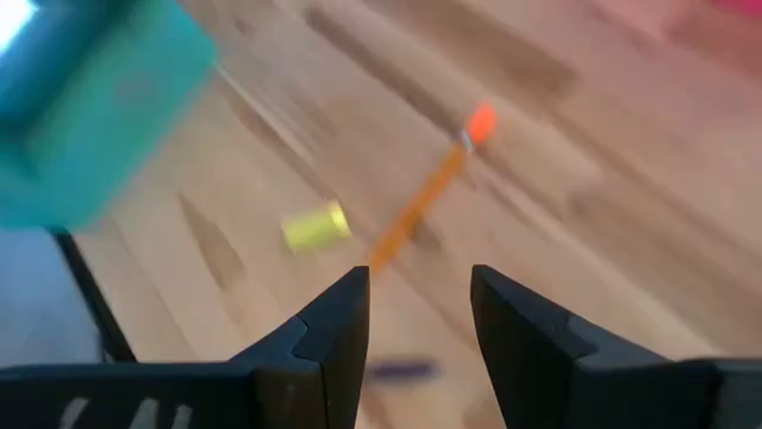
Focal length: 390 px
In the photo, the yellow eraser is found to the left of the gripper.
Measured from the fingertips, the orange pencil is 161 millimetres away.
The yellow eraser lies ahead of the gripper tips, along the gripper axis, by 173 millimetres.
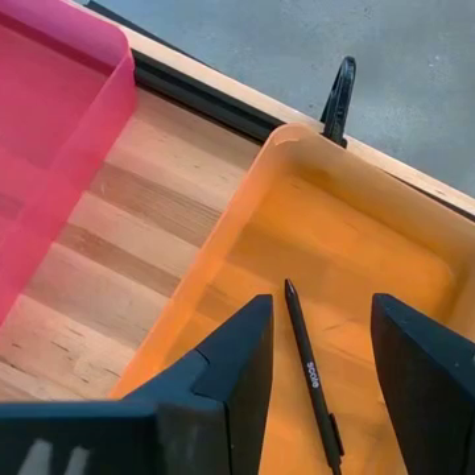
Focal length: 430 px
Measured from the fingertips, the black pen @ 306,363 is 220 millimetres away.
